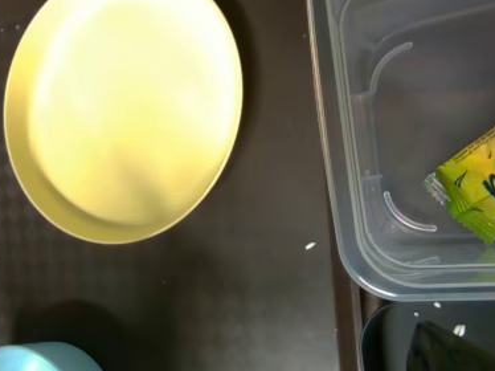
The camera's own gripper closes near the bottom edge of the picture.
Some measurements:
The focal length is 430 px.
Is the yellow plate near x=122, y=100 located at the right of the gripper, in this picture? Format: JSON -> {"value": false}
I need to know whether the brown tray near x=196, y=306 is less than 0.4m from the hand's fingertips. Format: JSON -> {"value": true}
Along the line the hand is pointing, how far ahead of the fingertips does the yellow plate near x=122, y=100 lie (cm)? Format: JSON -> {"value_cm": 23.1}
